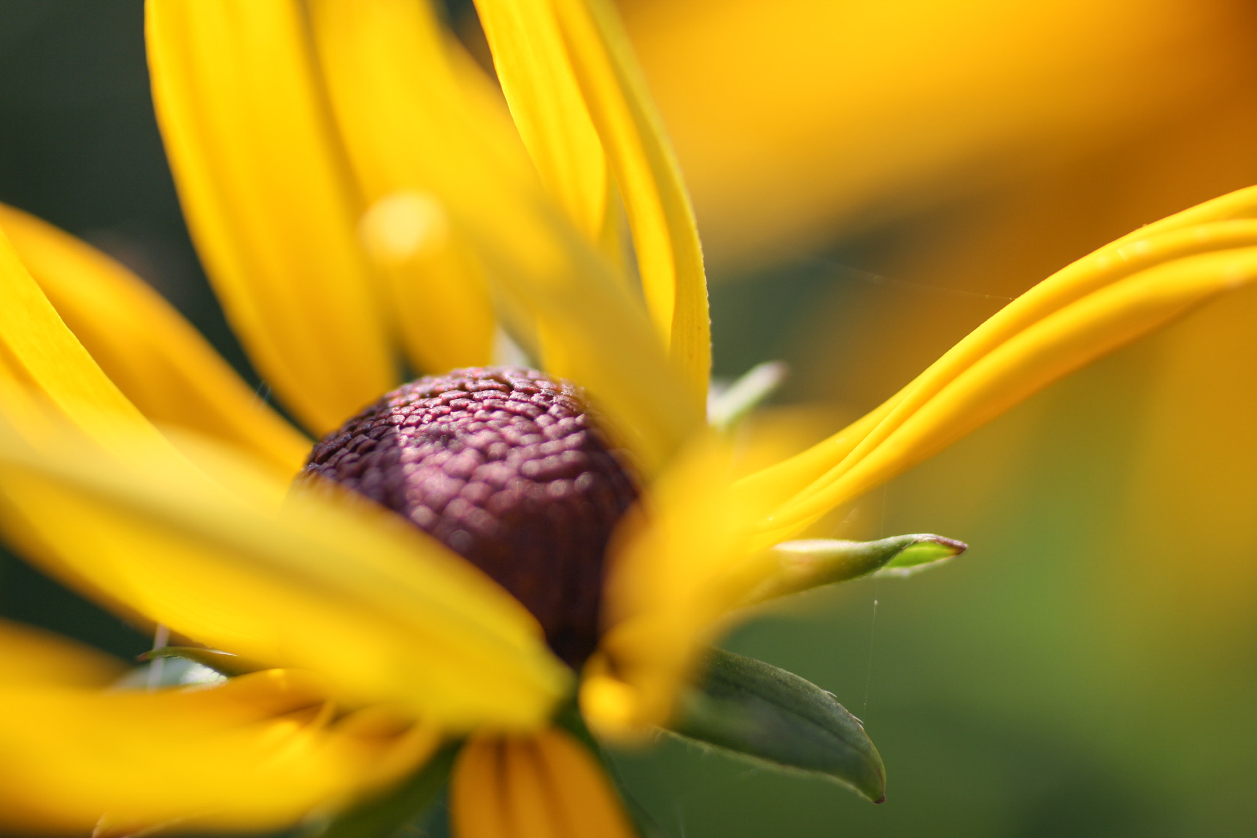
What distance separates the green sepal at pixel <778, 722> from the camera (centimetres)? 7.0 centimeters
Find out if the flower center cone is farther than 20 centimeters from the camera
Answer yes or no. No
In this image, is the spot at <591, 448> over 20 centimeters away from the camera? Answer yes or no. No
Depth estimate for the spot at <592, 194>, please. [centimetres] 8.4 centimeters
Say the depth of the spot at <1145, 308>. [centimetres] 6.7 centimeters
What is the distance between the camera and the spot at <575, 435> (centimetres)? 8.2 centimeters
